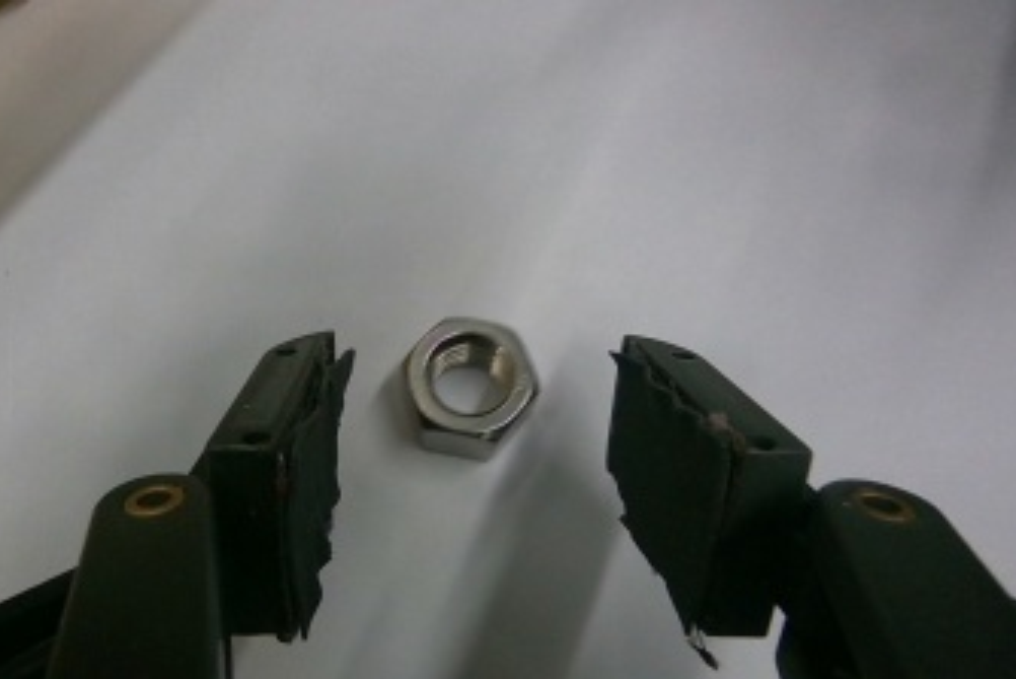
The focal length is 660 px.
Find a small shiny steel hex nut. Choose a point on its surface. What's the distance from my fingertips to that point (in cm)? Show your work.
Where the fingertips would meet: pixel (472, 409), depth ≈ 11.4 cm
Small shiny steel hex nut: pixel (463, 342), depth ≈ 11.4 cm
Forward = object depth − fingertip depth = 11.4 − 11.4 = 0.0 cm
Right of the fingertips ≈ -0.1 cm
Down from the fingertips ≈ -1.1 cm
Total distance = √(forward² + right² + down²) = √(0.0² + (-0.1)² + (-1.1)²) = 1.1 cm
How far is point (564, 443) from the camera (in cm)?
11.7
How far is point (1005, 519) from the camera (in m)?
0.11
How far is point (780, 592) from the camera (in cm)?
7.3
